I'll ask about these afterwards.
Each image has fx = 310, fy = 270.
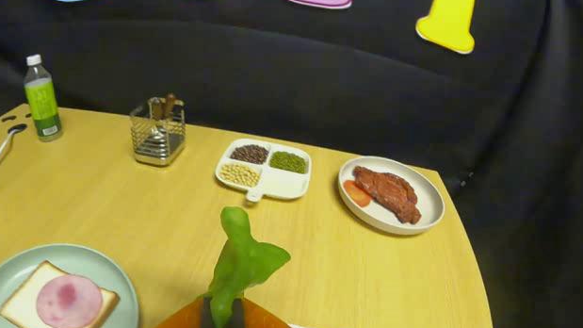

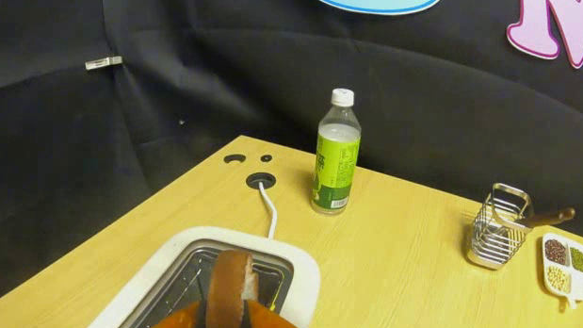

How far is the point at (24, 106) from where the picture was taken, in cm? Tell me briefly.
About 45.8 cm.

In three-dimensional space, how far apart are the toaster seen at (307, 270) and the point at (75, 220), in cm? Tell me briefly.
~69.7 cm

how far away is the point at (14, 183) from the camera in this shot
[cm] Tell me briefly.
Depth: 46.5 cm.

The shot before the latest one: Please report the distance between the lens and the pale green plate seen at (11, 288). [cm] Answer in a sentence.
That's 21.4 cm.

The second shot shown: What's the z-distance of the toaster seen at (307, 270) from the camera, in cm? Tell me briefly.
Roughly 18.4 cm.

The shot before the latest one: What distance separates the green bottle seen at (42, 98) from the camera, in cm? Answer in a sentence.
Its depth is about 47.2 cm.

